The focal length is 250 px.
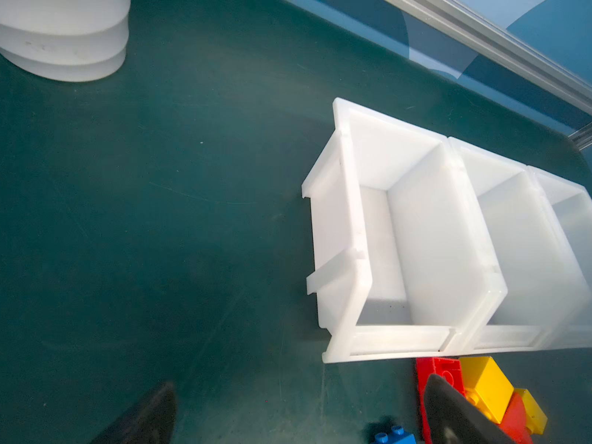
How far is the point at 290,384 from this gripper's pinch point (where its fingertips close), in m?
0.098

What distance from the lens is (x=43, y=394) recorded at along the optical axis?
0.130 m

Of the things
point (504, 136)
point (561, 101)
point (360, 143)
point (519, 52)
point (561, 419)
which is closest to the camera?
point (360, 143)

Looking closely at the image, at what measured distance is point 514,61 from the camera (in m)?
0.431

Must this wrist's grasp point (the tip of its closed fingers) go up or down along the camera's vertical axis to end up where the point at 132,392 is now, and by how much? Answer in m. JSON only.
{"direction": "down", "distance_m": 0.037}

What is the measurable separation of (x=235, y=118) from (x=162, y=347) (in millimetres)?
198

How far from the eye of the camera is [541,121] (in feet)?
1.872

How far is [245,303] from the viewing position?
7.27 inches

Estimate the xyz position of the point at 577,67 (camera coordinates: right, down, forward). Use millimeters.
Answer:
(555, -284, 502)

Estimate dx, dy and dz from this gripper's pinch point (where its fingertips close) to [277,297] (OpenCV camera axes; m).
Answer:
(-0.015, 0.000, 0.105)

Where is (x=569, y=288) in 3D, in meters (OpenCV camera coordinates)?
(0.251, 0.057, 0.221)

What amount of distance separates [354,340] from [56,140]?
0.816 feet

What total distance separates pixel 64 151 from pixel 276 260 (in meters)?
0.171

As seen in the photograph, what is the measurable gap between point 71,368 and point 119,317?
0.032m

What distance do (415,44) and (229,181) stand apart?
42.0 centimetres

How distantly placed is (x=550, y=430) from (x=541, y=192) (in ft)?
0.757

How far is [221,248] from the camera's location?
0.196 m

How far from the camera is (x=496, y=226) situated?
11.11 inches

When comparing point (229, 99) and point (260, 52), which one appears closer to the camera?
point (229, 99)

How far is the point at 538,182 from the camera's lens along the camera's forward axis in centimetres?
26.8

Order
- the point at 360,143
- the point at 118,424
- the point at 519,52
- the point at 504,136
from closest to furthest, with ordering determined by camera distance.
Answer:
the point at 118,424 < the point at 360,143 < the point at 519,52 < the point at 504,136

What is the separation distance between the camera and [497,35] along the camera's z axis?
405mm

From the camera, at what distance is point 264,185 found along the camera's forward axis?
0.234 meters

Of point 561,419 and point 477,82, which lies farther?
point 477,82

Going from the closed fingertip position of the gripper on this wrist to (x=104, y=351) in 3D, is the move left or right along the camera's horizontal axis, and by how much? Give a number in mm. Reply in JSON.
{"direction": "left", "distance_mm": 115}

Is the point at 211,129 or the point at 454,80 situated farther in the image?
the point at 454,80

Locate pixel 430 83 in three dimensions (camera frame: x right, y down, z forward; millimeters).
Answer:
(233, -222, 442)
